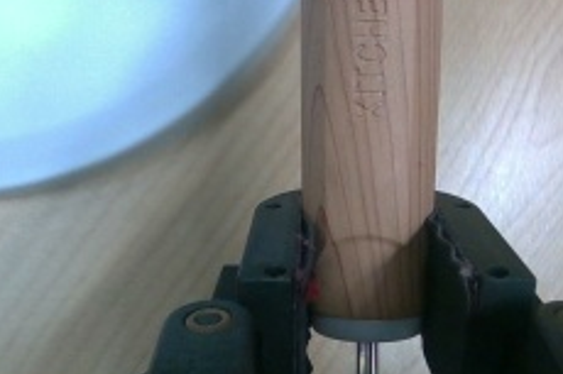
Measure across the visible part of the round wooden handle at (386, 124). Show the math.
Real span ≈ 2.3 cm
Opposite edges: (302, 124), (436, 124)
Span in pixels = 436 − 302 = 134 px
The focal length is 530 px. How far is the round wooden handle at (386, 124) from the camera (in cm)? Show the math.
Distance = focal length × real span ÷ span in pixels = 530 × 2.3 ÷ 134 = 9.1 cm
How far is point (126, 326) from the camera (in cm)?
14.9
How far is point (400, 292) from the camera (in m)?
0.092
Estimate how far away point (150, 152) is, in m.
0.152
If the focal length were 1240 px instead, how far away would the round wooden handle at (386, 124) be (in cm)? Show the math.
Distance = focal length × real span ÷ span in pixels = 1240 × 2.3 ÷ 134 = 21.3 cm
